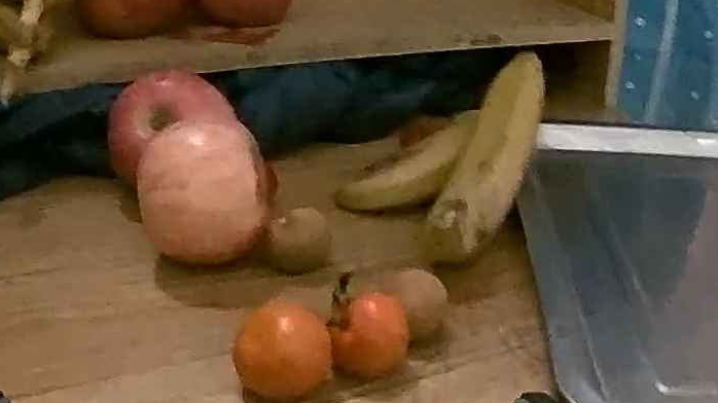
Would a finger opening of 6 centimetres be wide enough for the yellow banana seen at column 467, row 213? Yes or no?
Yes.

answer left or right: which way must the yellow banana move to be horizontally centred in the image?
Left.

